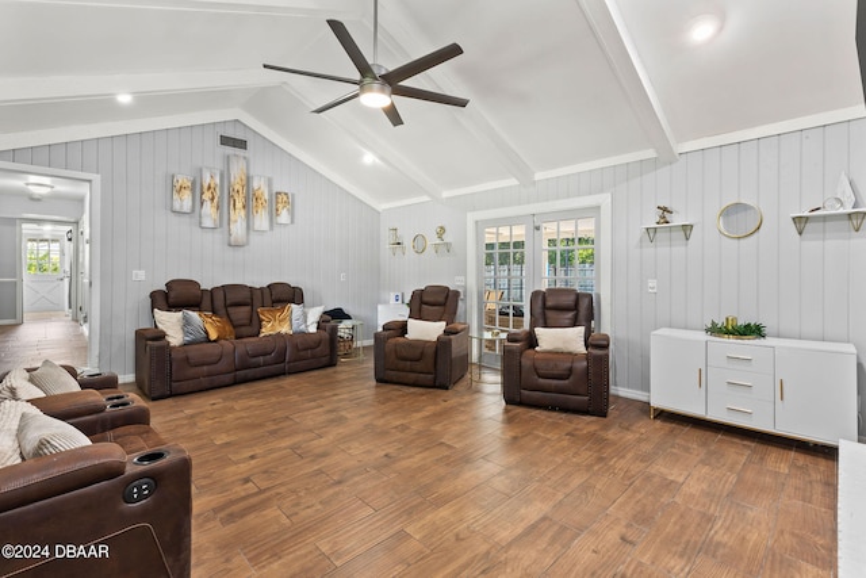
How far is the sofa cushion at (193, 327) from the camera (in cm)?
445.3
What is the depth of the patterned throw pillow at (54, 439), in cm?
132.7
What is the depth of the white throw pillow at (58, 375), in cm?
216.6
